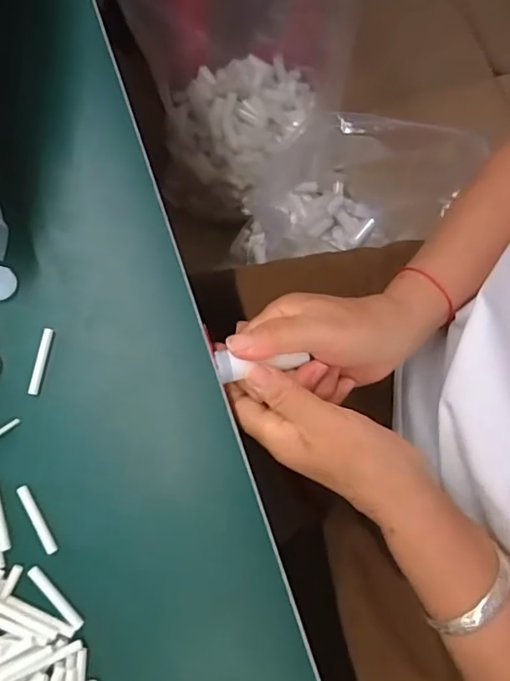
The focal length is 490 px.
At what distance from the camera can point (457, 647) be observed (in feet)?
0.912

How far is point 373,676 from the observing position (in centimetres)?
34.4

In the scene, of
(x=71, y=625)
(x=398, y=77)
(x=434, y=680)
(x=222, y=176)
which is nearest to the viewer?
(x=71, y=625)

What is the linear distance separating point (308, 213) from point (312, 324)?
610 millimetres

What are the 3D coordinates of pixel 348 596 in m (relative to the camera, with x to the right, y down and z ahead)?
(0.071, 0.195, 0.378)

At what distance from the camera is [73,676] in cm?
25.6

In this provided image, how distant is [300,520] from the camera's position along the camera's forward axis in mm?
415

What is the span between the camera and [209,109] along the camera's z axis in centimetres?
94.4

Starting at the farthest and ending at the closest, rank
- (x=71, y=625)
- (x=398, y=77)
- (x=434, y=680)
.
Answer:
(x=398, y=77) → (x=434, y=680) → (x=71, y=625)

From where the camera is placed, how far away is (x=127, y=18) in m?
0.762

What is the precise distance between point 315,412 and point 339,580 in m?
0.182

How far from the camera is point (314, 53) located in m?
0.936

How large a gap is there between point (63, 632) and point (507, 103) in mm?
1399

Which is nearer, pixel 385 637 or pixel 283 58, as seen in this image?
pixel 385 637

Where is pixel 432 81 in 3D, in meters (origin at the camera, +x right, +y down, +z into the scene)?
(0.419, -0.610, 1.164)

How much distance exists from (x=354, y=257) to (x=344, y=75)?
27.22 inches

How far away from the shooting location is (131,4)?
742mm

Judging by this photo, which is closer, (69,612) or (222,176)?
(69,612)

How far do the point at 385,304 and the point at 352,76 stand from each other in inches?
35.92

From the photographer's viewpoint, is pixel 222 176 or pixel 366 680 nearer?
pixel 366 680

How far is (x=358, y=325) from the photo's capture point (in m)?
0.295

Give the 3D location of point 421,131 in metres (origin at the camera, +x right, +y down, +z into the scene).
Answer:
(0.211, -0.264, 0.625)

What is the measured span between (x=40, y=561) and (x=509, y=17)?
66.45 inches
